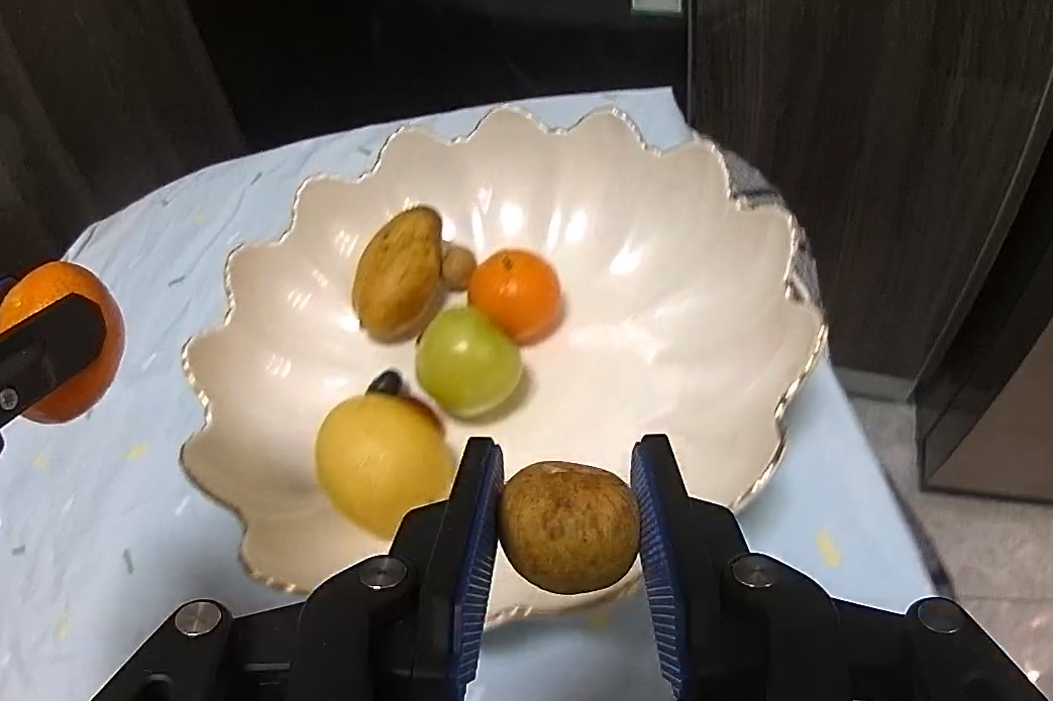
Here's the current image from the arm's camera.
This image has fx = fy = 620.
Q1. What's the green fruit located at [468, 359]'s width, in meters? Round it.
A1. 0.05 m.

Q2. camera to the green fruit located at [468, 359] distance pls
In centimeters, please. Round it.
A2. 26 cm.

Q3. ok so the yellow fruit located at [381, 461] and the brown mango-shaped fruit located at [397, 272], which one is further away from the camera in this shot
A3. The brown mango-shaped fruit.

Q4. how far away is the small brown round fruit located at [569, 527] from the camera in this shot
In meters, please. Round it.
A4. 0.10 m.

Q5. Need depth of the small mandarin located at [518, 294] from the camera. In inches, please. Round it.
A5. 12 in.

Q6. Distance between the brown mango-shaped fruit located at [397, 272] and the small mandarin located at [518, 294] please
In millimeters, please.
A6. 65 mm.

